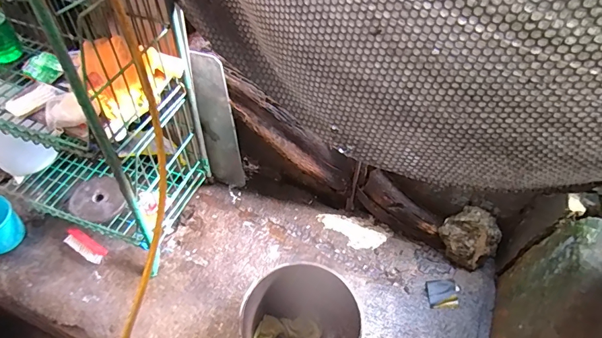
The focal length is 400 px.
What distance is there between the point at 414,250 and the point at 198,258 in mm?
584

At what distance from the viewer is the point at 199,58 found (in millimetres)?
911

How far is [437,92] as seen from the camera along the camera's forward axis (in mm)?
512

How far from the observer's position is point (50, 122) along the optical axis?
766mm

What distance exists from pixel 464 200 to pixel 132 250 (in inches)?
34.94

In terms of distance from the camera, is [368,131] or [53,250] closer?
[368,131]

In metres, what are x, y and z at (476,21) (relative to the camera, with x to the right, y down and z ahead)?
(0.181, -0.153, 0.413)

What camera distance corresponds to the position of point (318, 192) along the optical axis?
1197 mm

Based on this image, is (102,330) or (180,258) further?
(180,258)

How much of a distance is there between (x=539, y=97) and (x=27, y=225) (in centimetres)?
125.5

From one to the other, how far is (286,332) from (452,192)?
0.536 meters

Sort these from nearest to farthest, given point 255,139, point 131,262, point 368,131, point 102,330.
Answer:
point 368,131 < point 102,330 < point 131,262 < point 255,139

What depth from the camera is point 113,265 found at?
3.435 ft

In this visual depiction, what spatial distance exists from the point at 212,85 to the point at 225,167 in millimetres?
363

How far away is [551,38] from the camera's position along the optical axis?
391 millimetres

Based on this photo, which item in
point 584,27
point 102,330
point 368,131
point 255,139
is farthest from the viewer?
point 255,139

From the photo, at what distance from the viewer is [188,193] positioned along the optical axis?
42.76 inches

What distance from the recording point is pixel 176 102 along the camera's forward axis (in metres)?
0.917

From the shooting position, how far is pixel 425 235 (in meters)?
1.076

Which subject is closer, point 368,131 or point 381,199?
point 368,131

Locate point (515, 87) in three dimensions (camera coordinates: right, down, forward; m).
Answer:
(0.244, -0.093, 0.455)

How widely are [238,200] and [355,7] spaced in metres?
0.800

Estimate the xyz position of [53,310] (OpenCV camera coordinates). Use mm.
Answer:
(-615, 350, 993)
